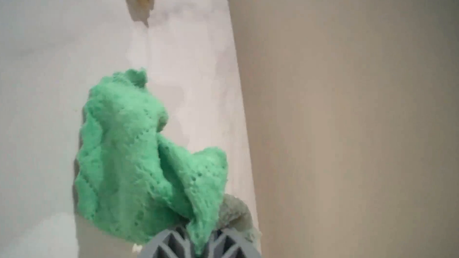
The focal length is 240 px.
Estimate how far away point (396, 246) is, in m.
0.865
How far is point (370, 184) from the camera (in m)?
0.873
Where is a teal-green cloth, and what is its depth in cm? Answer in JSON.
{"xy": [140, 185], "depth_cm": 10.9}
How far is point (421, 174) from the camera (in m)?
0.799
